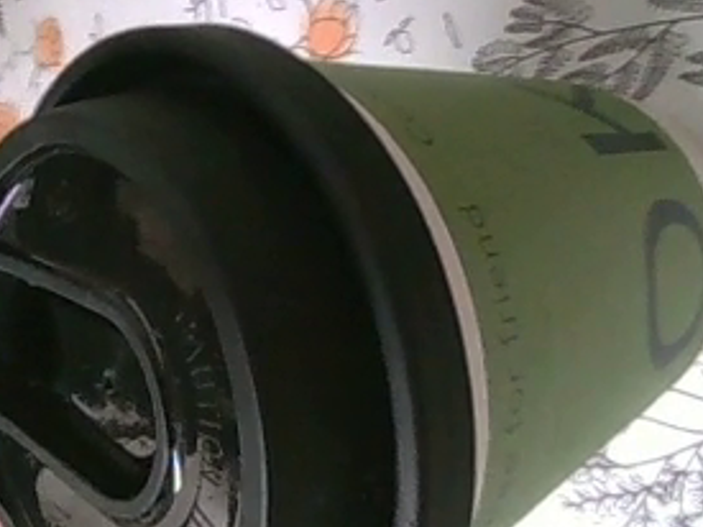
I'm wondering how far the spot at pixel x=333, y=88 is from the spot at pixel x=328, y=433. Measure in cm. About 3.9 cm apart.
Work out how far the spot at pixel x=333, y=88 is from the camera's viewpoint. Measure in cm. 11.4 cm from the camera.
Straight-line distance, the spot at pixel x=37, y=126 to the spot at pixel x=256, y=70? Measure in cm. Close to 3.0 cm.
How far back from the lens is the spot at pixel x=461, y=134? Measure in cm. 12.9 cm, roughly.
